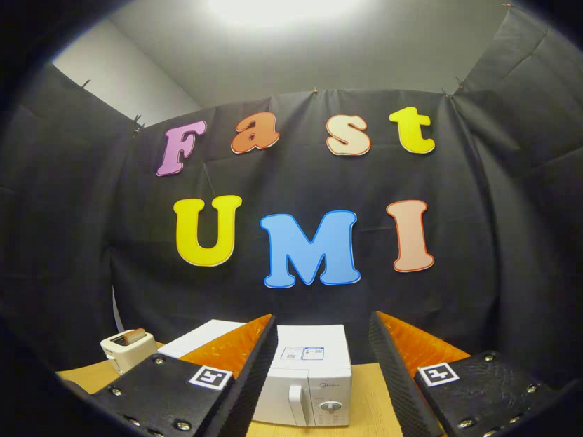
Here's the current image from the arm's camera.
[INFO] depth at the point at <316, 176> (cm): 83.8
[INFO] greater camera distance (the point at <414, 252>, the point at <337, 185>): point at <337, 185>
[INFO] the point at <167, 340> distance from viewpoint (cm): 81.2
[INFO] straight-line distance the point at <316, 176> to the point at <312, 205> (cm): 12.8
